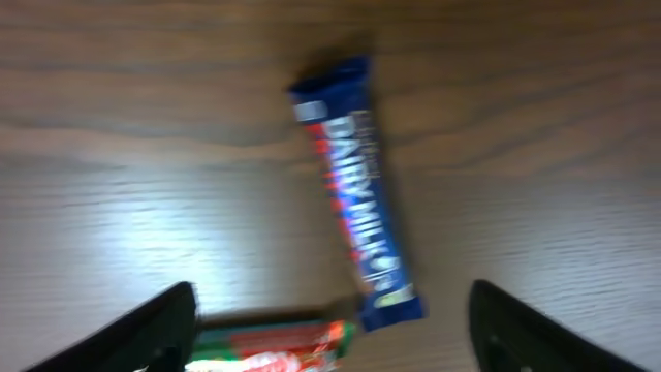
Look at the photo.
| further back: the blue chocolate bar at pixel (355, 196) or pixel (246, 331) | Pixel (246, 331). |
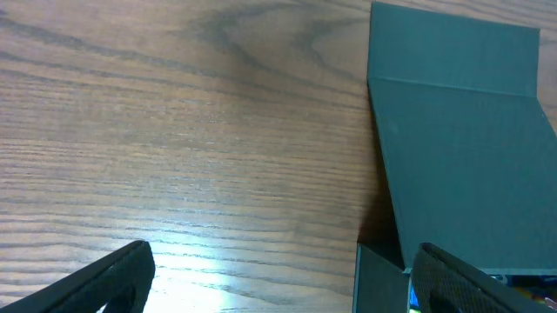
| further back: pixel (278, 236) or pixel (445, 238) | Pixel (278, 236). |
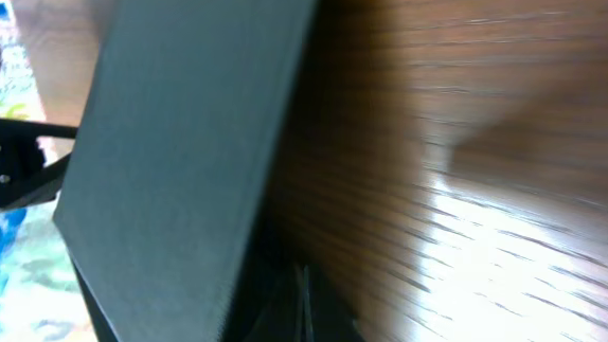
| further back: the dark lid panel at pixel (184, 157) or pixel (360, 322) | Pixel (360, 322). |
